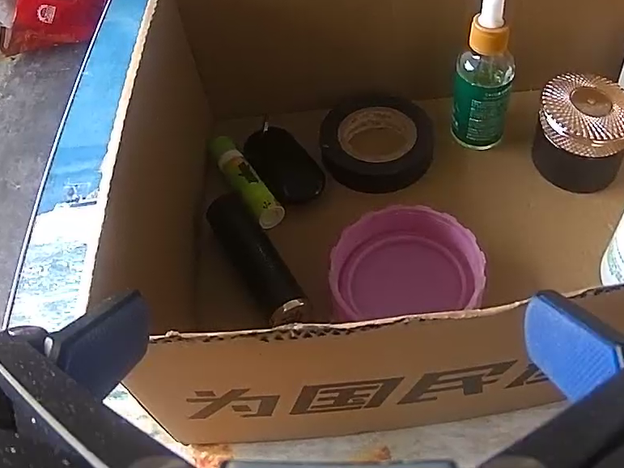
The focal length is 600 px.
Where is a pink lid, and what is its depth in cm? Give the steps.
Location: (405, 270)
Endpoints: (328, 268), (483, 252)
Apparent size = √((483 - 328)² + (268 - 252)²) = 156 px
True size ≈ 7.7 cm
Depth = focal length × true size / apparent size = 600 × 7.7 / 156 = 29.6 cm
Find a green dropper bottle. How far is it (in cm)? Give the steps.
Location: (486, 81)
Endpoints: (458, 62), (515, 74)
Apparent size = √((515 - 458)² + (74 - 62)²) = 58 px
True size ≈ 3.4 cm
Depth = focal length × true size / apparent size = 600 × 3.4 / 58 = 35.2 cm
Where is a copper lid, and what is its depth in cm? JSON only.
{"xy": [584, 129], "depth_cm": 31.6}
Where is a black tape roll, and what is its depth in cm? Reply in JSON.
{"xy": [378, 140], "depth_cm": 36.7}
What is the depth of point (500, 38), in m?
0.319
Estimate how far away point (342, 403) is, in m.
0.216
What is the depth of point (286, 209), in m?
0.347
